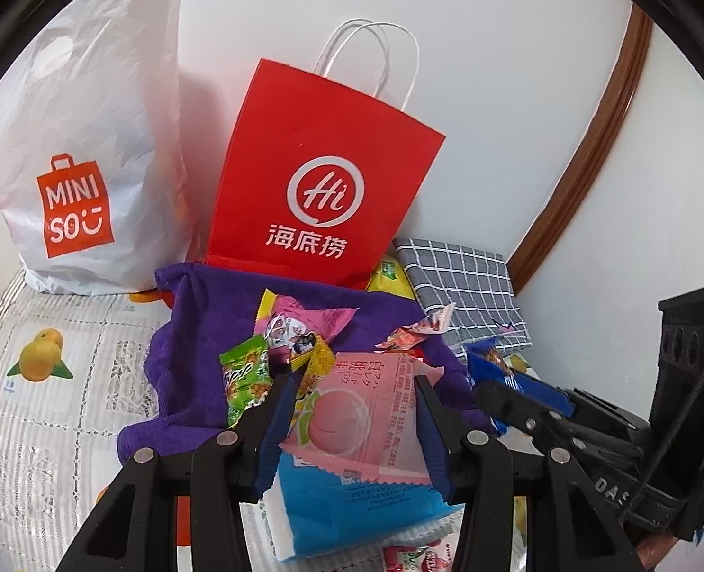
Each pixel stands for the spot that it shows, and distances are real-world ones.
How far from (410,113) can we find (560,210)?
47.0cm

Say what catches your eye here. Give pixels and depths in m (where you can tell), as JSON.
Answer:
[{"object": "white MINISO plastic bag", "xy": [86, 167]}, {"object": "pink peach snack packet", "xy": [366, 419], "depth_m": 0.096}, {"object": "red paper bag", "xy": [319, 178], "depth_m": 0.292}, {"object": "fruit-print sheet", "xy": [48, 405]}, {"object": "purple towel", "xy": [199, 338], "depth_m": 0.263}, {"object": "blue box", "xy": [351, 509], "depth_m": 0.137}]

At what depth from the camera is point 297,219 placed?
0.317 m

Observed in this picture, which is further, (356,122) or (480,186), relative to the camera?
(480,186)

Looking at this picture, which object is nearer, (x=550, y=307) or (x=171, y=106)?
(x=171, y=106)

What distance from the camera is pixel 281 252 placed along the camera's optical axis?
1.107 feet

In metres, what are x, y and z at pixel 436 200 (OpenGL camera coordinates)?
(0.150, 0.156, -0.495)

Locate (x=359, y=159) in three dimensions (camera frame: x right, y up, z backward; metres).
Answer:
(0.008, 0.135, -0.292)

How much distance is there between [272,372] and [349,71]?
1.219 feet

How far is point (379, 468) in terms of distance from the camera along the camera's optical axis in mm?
83

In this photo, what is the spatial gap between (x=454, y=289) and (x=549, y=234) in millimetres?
355

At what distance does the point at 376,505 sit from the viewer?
144 mm

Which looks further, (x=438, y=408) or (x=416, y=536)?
(x=416, y=536)

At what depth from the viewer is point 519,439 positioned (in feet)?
1.052

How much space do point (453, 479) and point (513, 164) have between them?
60.5 cm

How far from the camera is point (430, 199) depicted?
1.603 feet

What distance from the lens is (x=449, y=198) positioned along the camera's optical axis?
1.644 feet

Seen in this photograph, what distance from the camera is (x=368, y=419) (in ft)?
0.317
